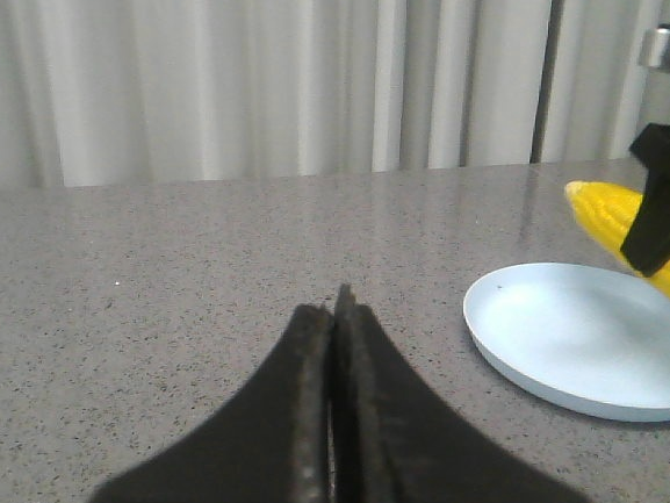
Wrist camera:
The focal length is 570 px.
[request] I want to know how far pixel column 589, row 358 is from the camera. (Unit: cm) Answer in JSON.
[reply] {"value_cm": 41.0}
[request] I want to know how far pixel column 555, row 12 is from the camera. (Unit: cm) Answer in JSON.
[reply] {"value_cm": 77.7}
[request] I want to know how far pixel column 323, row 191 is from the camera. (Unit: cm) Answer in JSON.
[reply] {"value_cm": 73.4}
